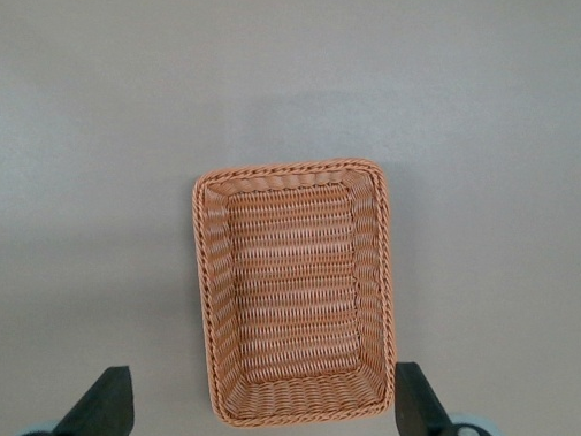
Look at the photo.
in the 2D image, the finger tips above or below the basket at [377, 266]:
below
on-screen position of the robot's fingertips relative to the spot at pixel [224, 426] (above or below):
above
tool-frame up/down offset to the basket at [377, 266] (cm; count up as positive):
-5.9
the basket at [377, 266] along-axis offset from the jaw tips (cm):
40.1
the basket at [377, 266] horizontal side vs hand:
right
